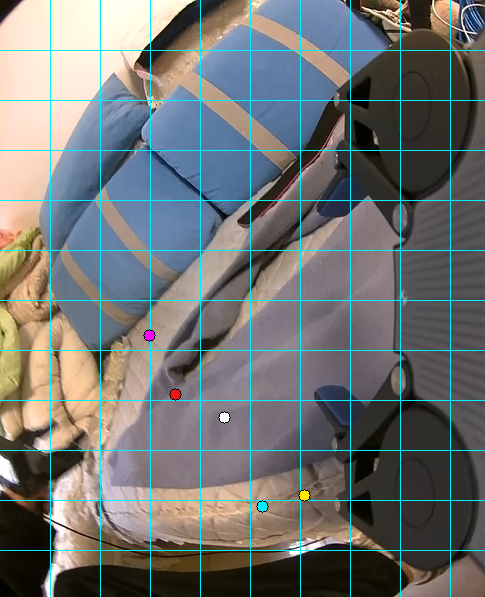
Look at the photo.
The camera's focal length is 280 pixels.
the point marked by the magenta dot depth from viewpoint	658 millimeters
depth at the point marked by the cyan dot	195 millimeters
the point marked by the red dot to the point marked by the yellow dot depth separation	151 millimeters
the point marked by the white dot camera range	257 millimeters
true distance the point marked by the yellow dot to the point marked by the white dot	112 millimeters
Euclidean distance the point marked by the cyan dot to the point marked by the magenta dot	543 millimeters
